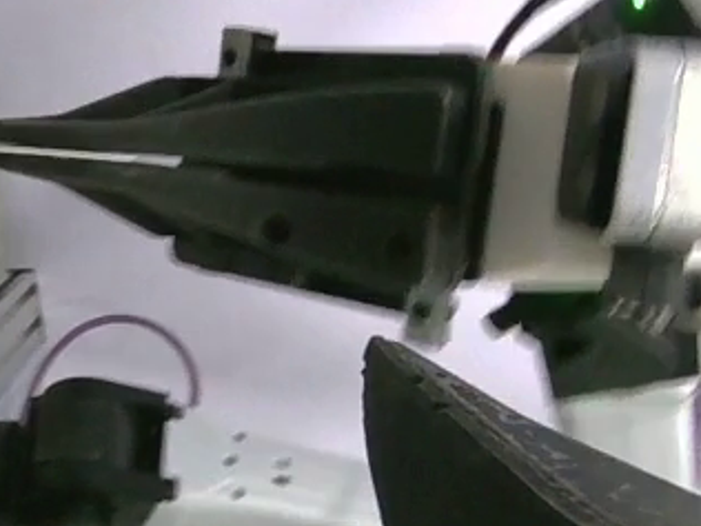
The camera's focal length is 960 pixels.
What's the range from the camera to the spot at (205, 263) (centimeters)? About 29.4 centimeters
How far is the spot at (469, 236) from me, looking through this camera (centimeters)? About 25.9 centimeters
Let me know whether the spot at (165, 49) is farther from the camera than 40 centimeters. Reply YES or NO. YES
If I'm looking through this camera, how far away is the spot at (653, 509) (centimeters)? About 9.0 centimeters
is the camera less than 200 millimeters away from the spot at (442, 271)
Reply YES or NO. NO
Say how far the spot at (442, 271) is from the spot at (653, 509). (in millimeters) About 166 millimeters
